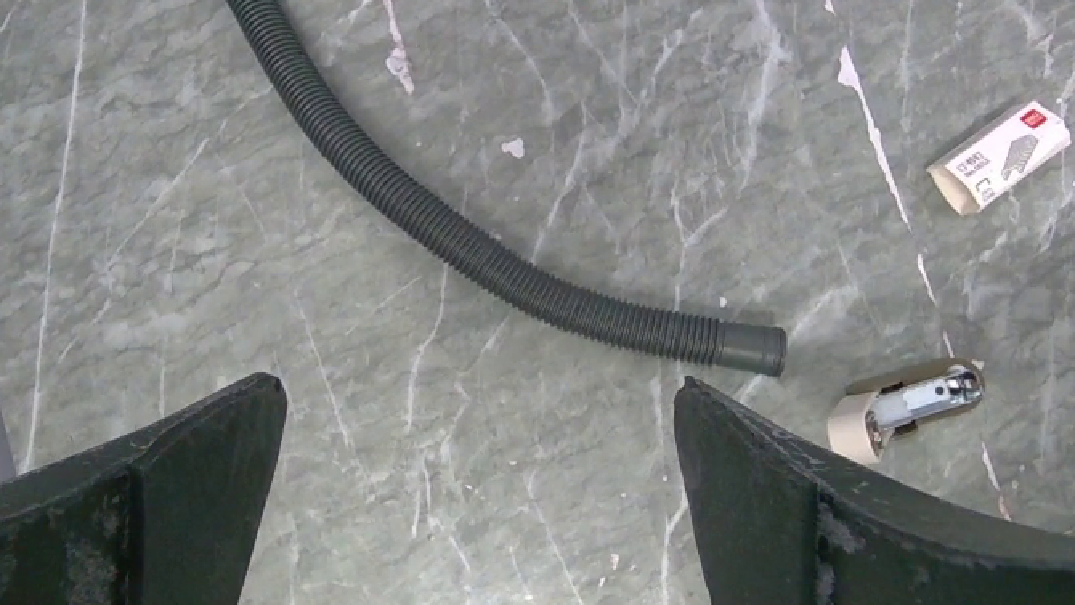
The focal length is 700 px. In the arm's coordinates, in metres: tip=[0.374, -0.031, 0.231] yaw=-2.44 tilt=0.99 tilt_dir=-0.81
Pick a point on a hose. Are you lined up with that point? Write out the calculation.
Hose: pixel (673, 334)
Going straight down, the gripper lands at: (531, 381)
Error right in the picture ≈ 0.070 m
Error up in the picture ≈ 0.023 m
Picture right, in the arm's axes = (cos(yaw), sin(yaw)) = (cos(-2.44), sin(-2.44)) = (-0.764, -0.645)
Picture up, in the arm's axes = (-sin(yaw), cos(yaw)) = (0.645, -0.764)
Move = error right · picture right + error up · picture up = 0.070 · (-0.764, -0.645) + 0.023 · (0.645, -0.764) = (-0.039, -0.063) m
Target = tip + move = (0.374, -0.031) + (-0.039, -0.063) = (0.335, -0.094) m
Length of the move = √((-0.039)² + (-0.063)²) = 0.074 m
Lined up (within 0.02 m)? 0.074 ≥ 0.02, so no
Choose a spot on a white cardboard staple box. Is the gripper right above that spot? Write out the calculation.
White cardboard staple box: pixel (1003, 153)
Going straight down, the gripper lands at: (531, 381)
Error right in the picture ≈ 0.229 m
Error up in the picture ≈ 0.110 m
Picture right, in the arm's axes = (cos(yaw), sin(yaw)) = (cos(-2.44), sin(-2.44)) = (-0.764, -0.645)
Picture up, in the arm's axes = (-sin(yaw), cos(yaw)) = (0.645, -0.764)
Move = error right · picture right + error up · picture up = 0.229 · (-0.764, -0.645) + 0.110 · (0.645, -0.764) = (-0.104, -0.232) m
Target = tip + move = (0.374, -0.031) + (-0.104, -0.232) = (0.270, -0.263) m
Length of the move = √((-0.104)² + (-0.232)²) = 0.254 m
Lined up (within 0.02 m)? 0.254 ≥ 0.02, so no
